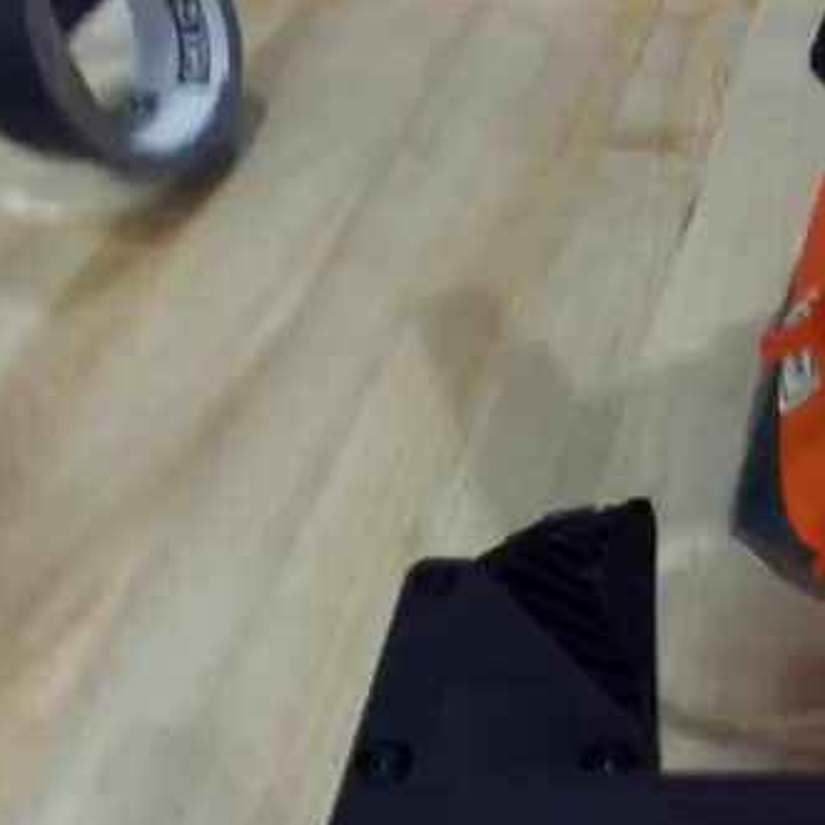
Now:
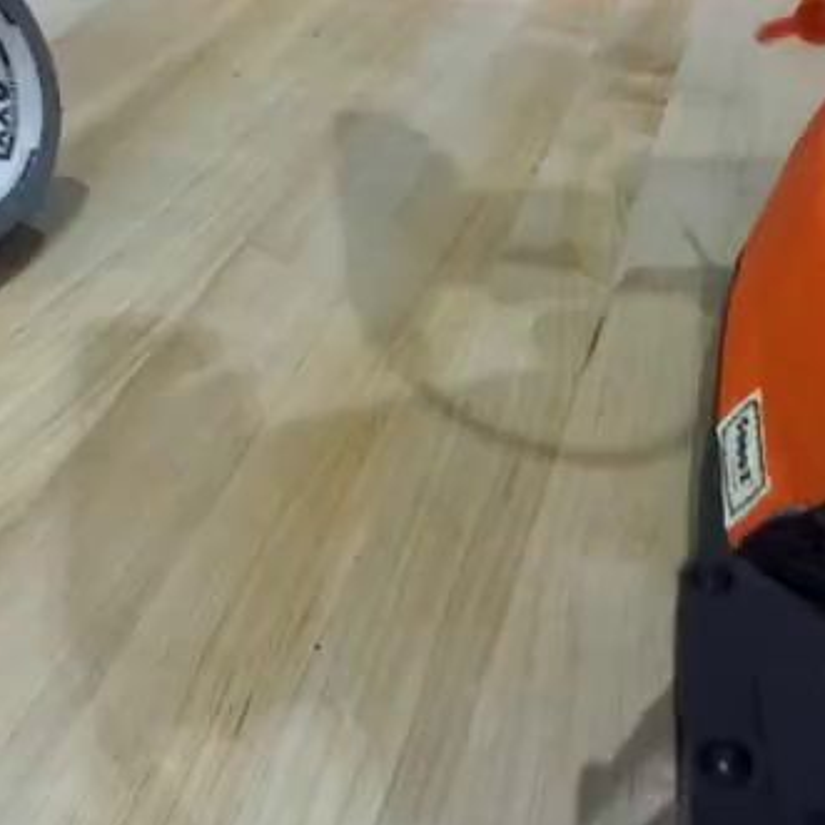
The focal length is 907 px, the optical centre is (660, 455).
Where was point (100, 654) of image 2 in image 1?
[312, 485]
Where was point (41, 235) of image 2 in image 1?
[234, 149]
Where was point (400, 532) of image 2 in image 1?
[524, 392]
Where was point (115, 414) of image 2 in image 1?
[306, 300]
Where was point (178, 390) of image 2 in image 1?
[350, 278]
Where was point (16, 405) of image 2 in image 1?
[234, 295]
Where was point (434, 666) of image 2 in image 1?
[552, 498]
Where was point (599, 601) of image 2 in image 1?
[682, 449]
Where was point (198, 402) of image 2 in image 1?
[366, 288]
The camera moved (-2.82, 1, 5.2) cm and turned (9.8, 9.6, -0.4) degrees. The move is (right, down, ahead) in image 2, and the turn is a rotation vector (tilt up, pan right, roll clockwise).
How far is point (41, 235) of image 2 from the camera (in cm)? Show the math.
In image 1: (234, 149)
Lens distortion: small
With the camera's turn undone = (234, 149) rotated by (-9.8, -9.6, 0.4) degrees = (57, 289)
Shift in y = 289 − 235 = 54 px
Pixels from centre = 289 − 455 = -166 px
Depth = (focal length × move down − pixels from centre × move ahead) / shift = (907 × 1 − (-166) × 5.2) / 54 = (907 − (-863.2)) / 54 = 1770.2 / 54 = 32.8 cm
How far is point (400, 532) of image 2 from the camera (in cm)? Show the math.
In image 1: (524, 392)
Lens distortion: small
With the camera's turn undone = (524, 392) rotated by (-9.8, -9.6, 0.4) degrees = (362, 547)
Shift in x = 362 − 400 = -38 px
Pixels from centre = 362 − 660 = -298 px
Depth = (focal length × move right − pixels from centre × move ahead) / shift = (907 × (-2.82) − (-298) × 5.2) / (-38) = (-2557.74 − (-1549.6)) / (-38) = -1008.14 / (-38) = 26.5 cm
